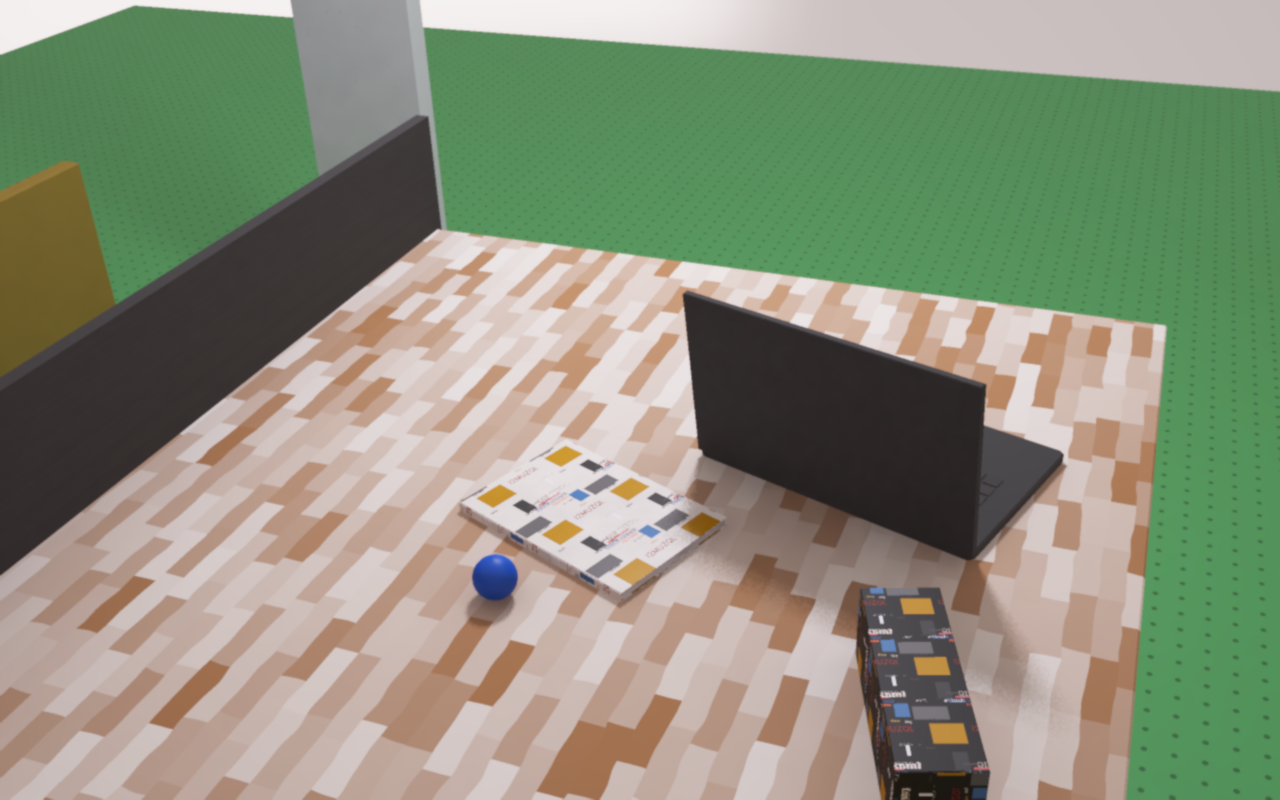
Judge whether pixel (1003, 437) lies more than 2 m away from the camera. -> no
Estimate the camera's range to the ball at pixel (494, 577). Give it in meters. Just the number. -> 1.20
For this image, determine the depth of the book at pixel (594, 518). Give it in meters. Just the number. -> 1.31
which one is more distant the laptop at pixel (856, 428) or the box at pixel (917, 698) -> laptop
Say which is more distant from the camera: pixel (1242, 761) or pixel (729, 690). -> pixel (1242, 761)
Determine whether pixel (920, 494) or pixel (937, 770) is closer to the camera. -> pixel (937, 770)
